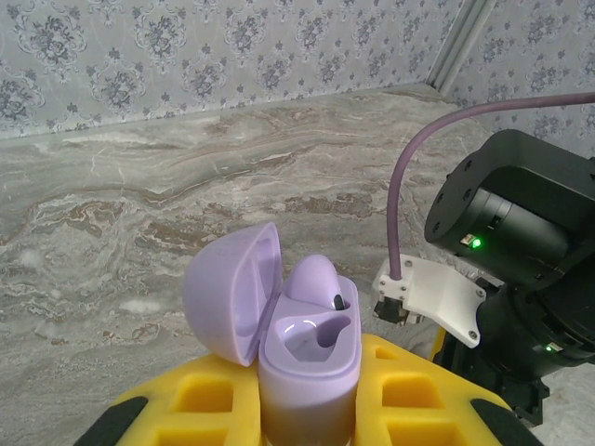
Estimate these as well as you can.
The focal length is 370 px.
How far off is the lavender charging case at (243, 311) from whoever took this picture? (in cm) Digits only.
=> 7.2
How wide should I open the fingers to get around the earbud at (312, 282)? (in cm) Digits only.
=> 1.2
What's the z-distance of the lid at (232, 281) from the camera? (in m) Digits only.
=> 0.068
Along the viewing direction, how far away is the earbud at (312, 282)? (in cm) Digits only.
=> 8.6
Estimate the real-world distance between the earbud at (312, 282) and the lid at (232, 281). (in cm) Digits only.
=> 2.4
